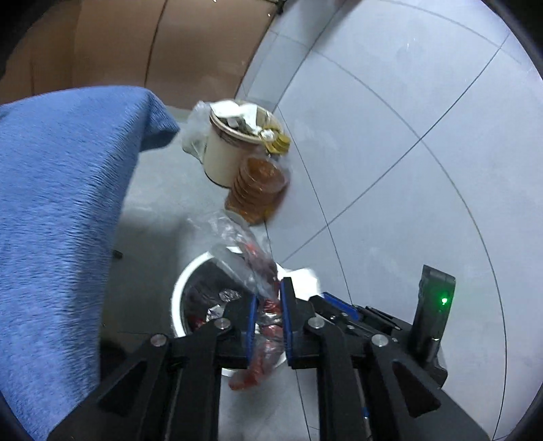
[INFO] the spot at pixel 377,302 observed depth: 343 mm
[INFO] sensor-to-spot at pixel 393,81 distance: 294 mm
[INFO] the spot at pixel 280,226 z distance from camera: 702 mm
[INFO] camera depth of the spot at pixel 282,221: 688 mm
